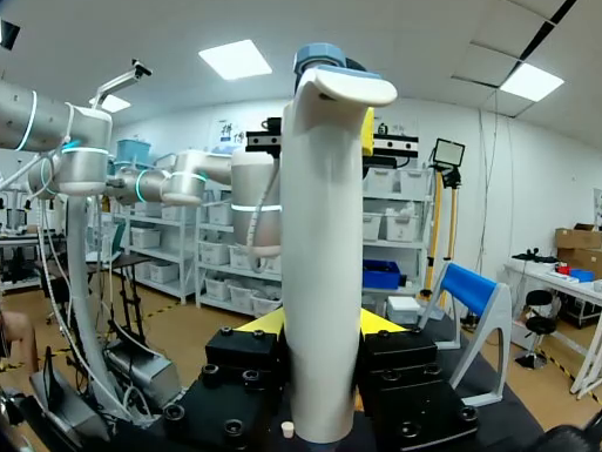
Based on this photo, what's the distance between the surface at 496,170 and the surface at 504,152? Tell me briefly. Around 0.30 meters, point to point.
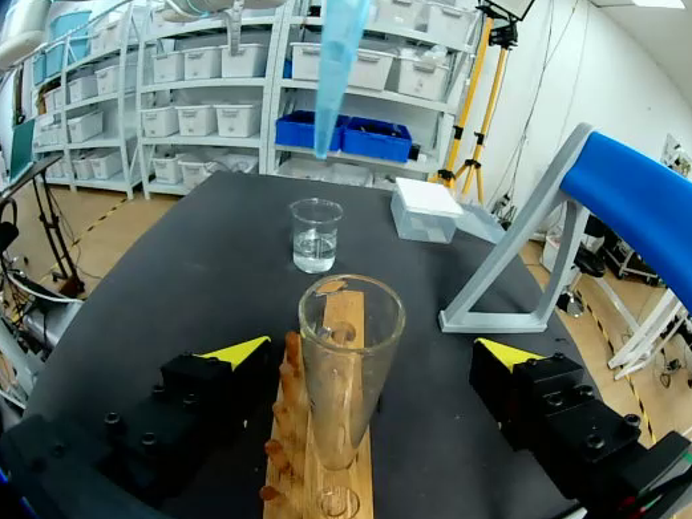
Based on this photo, what's the distance between the surface at 448,138 and the surface at 427,151? Tell me briefly. Around 0.21 meters, point to point.
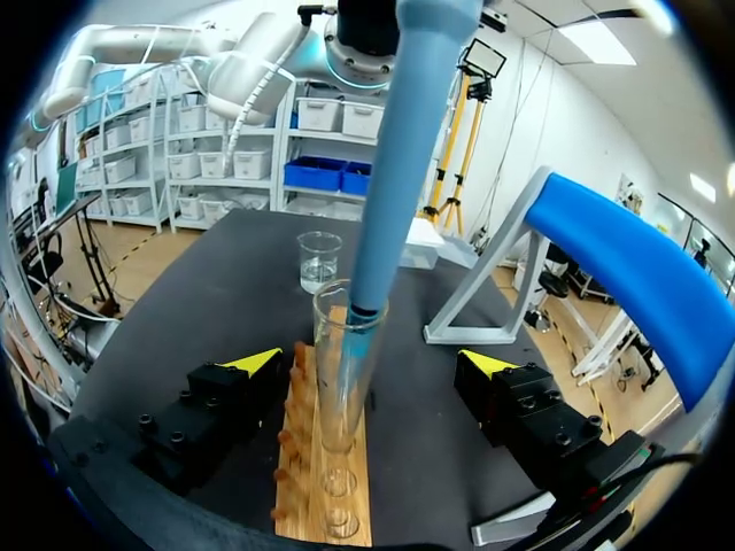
Based on this photo, what's the distance between the test tube located at 341,392 and the surface at 221,181? Tell me briefly. Around 2.08 meters, point to point.
